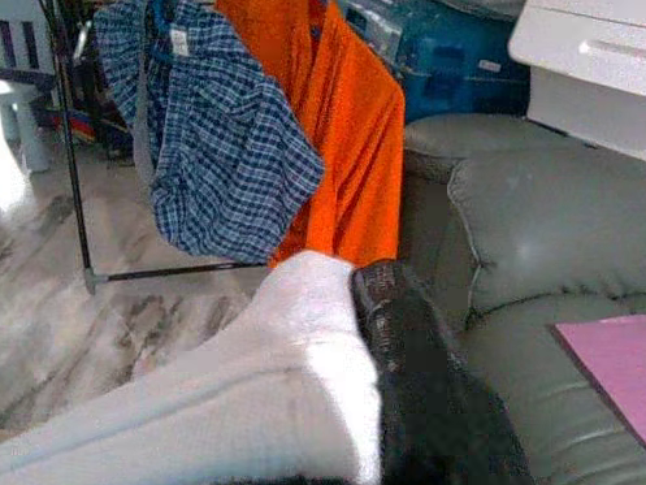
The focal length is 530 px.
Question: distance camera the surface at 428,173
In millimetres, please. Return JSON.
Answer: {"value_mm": 894}

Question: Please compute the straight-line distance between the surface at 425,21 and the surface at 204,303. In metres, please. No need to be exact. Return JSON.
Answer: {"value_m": 0.78}

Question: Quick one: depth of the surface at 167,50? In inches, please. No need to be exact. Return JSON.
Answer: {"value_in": 30}

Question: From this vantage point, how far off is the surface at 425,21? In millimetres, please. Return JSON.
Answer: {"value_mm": 990}

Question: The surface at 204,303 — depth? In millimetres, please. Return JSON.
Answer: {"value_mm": 1258}

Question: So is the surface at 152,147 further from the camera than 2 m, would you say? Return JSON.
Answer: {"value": false}

